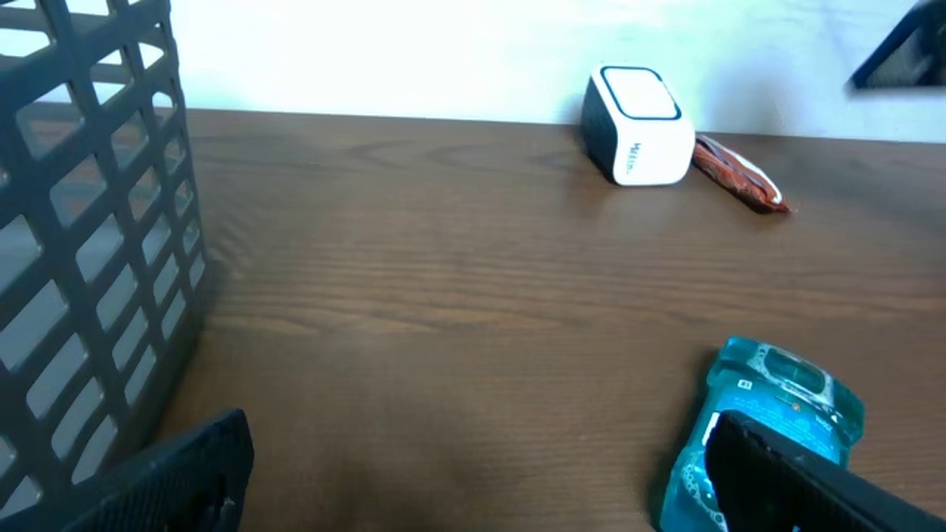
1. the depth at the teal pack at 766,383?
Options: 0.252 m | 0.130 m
0.252 m
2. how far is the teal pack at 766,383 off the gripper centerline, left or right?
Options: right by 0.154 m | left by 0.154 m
right by 0.154 m
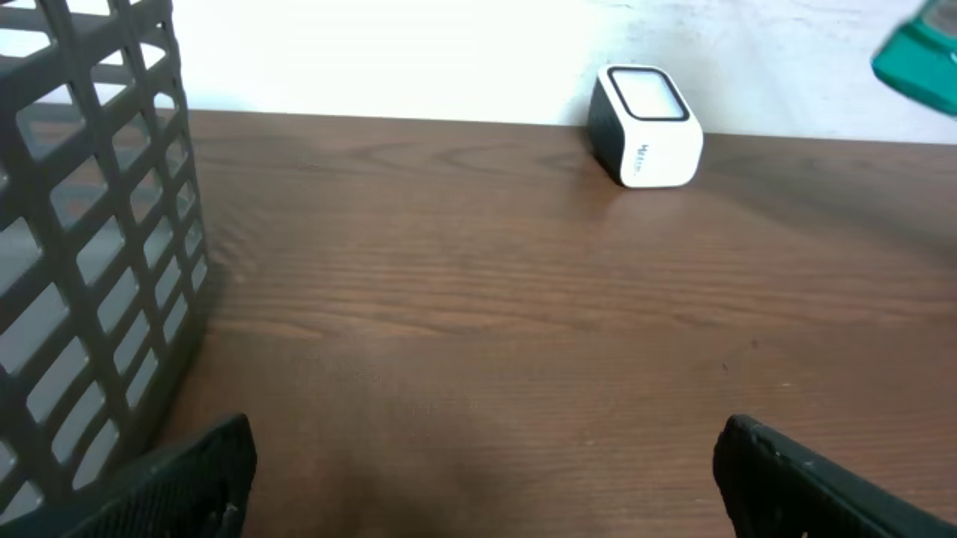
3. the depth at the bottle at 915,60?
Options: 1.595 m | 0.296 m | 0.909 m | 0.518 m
0.296 m
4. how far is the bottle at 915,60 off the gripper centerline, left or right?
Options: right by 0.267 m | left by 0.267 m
right by 0.267 m
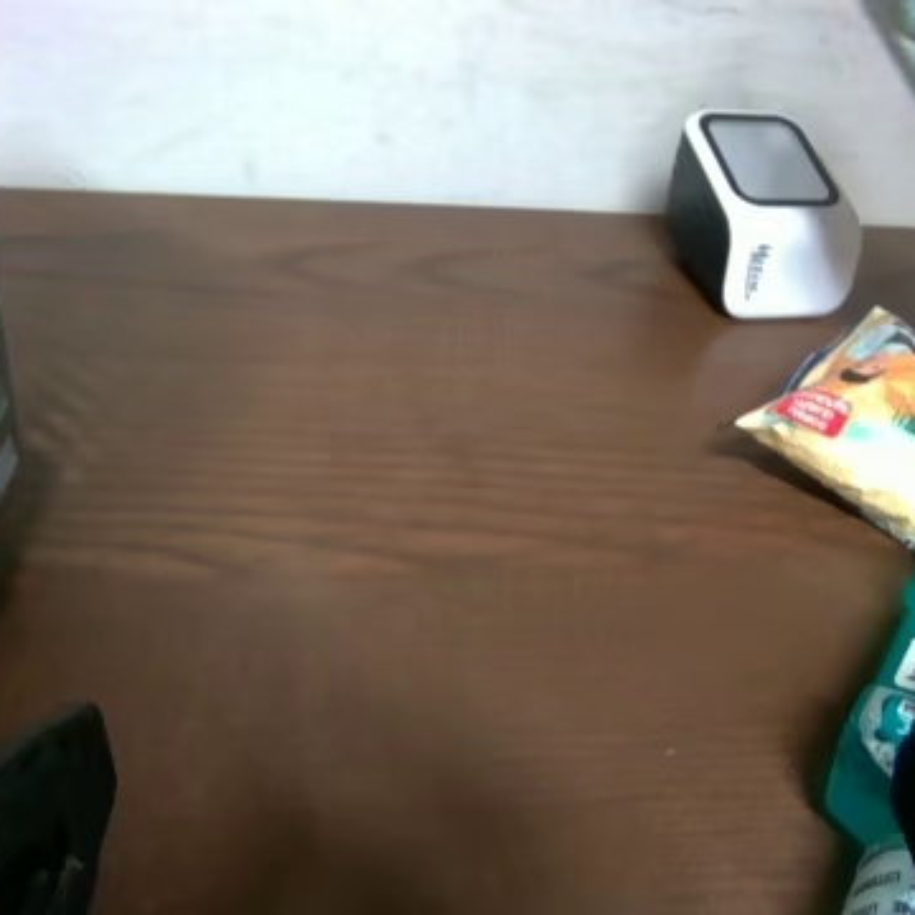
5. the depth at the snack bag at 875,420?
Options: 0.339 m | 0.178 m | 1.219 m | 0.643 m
0.339 m
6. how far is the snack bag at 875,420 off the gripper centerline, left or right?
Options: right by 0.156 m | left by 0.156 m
right by 0.156 m
